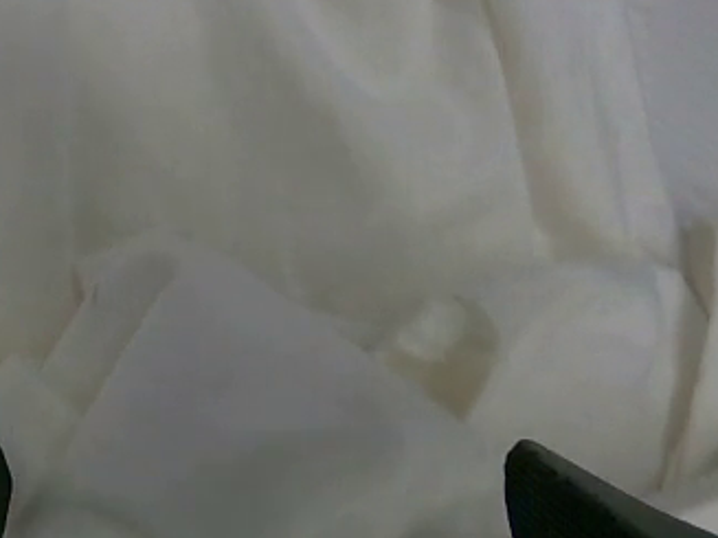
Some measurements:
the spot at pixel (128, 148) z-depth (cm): 17.5
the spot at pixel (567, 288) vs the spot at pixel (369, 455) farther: spot at pixel (567, 288)
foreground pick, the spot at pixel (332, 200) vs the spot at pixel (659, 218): spot at pixel (332, 200)
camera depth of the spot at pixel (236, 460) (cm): 14.9
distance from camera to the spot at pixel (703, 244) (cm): 23.4
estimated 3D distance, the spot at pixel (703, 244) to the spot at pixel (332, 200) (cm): 10.4
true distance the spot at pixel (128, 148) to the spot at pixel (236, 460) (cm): 6.9
